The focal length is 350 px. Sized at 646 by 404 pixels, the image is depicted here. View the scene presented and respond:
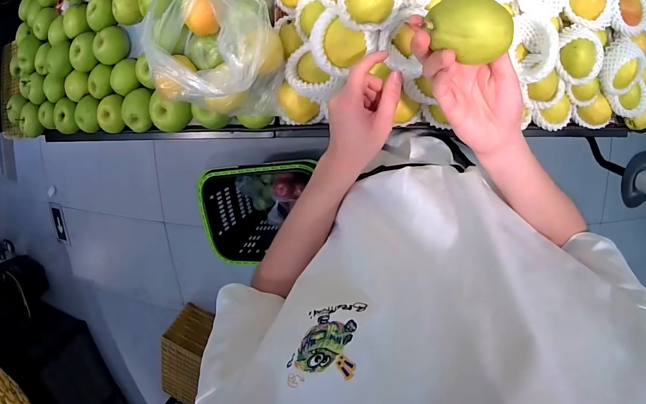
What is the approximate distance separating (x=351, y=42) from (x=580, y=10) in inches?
13.42

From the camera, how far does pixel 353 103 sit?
14.51 inches

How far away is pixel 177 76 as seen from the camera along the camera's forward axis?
0.434 metres

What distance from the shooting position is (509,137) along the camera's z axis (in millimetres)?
319

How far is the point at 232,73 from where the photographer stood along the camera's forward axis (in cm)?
43.8

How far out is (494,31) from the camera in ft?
0.715

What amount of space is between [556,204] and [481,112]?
176 mm

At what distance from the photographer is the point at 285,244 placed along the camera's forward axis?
45.3 cm

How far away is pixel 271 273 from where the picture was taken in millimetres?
452

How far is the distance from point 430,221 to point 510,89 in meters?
0.164

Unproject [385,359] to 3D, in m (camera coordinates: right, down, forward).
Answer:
(0.041, 0.119, 0.238)

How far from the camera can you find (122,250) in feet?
6.335

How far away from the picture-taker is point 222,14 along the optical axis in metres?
0.445

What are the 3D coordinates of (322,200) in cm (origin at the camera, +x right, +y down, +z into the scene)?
(0.0, -0.2, 43.9)

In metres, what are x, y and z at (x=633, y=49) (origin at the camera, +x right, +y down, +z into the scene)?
(0.462, -0.214, 0.326)
